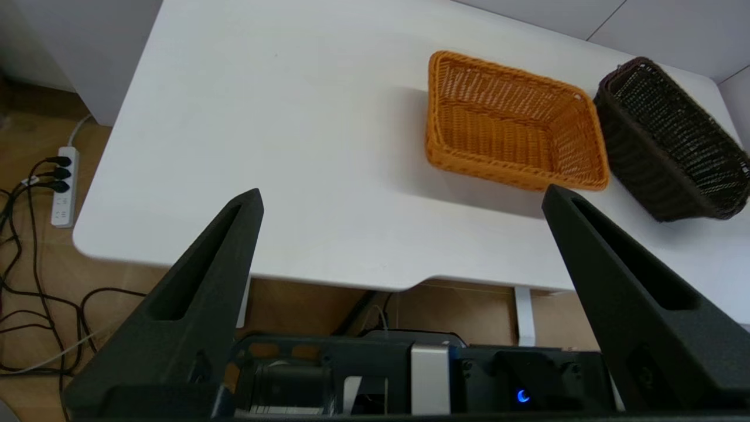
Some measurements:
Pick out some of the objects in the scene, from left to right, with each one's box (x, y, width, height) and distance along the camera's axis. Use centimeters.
1. white power strip: [51, 147, 28, 81], 106.1 cm
2. orange wicker basket: [426, 51, 183, 140], 66.8 cm
3. dark brown wicker basket: [594, 57, 156, 164], 73.5 cm

